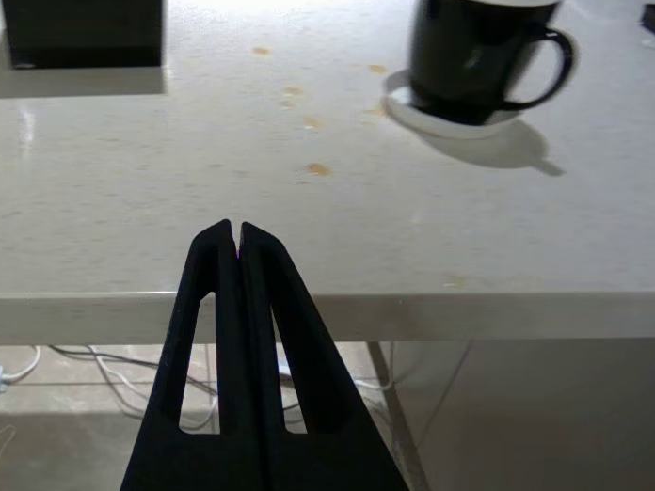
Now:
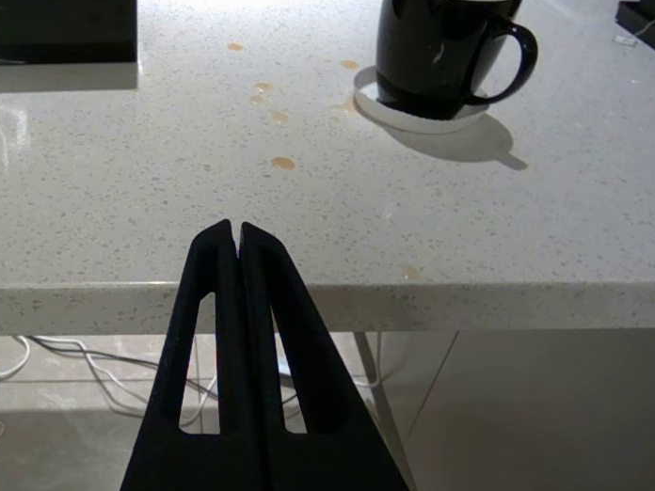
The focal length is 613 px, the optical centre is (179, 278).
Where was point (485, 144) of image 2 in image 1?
[519, 150]
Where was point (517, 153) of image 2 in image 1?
[552, 159]
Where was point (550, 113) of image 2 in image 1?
[581, 118]
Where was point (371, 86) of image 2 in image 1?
[401, 90]
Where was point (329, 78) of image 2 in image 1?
[358, 82]
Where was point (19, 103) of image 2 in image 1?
[47, 109]
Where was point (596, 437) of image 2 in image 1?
[621, 444]
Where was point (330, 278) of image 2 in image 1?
[374, 287]
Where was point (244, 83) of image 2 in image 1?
[272, 87]
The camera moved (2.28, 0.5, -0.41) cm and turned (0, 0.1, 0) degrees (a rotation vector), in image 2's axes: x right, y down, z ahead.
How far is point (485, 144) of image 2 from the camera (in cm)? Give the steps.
Match in image 1: (519, 150)
Lens distortion: small
Corrected for the turn = (519, 150) rotated by (0, -0.1, 0) degrees = (518, 150)
Parallax in x = 518 - 485 = 33 px
Pixels from centre = 518 - 179 = 339 px
Depth = (focal length * move right - pixels from centre * move ahead) / parallax = (613 * 2.28 - 339 * (-0.41)) / 33 = (1397.64 - (-138.99)) / 33 = 1536.63 / 33 = 46.6 cm
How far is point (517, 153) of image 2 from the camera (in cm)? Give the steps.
Match in image 1: (552, 159)
Lens distortion: small
Corrected for the turn = (552, 159) rotated by (0, -0.1, 0) degrees = (551, 159)
Parallax in x = 551 - 517 = 34 px
Pixels from centre = 551 - 179 = 372 px
Depth = (focal length * move right - pixels from centre * move ahead) / parallax = (613 * 2.28 - 372 * (-0.41)) / 34 = (1397.64 - (-152.52)) / 34 = 1550.16 / 34 = 45.6 cm
